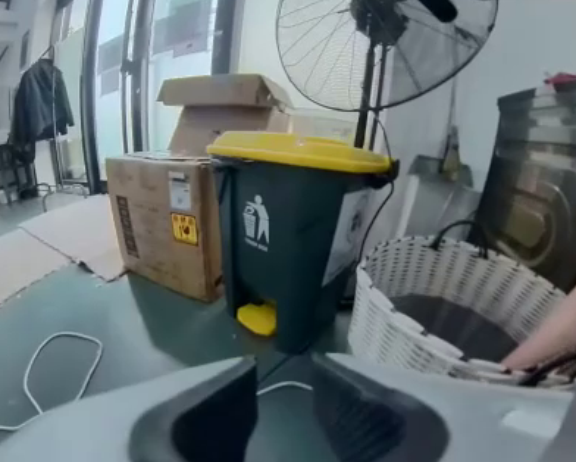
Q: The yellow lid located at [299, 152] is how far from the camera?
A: 36.1 cm
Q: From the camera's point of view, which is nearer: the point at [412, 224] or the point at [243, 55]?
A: the point at [412, 224]
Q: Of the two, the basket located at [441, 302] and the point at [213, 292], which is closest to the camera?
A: the basket located at [441, 302]
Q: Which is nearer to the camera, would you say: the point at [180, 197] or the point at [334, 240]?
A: the point at [334, 240]
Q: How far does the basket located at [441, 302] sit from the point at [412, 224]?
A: 45.7 cm
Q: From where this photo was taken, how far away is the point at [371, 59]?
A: 64.3 cm
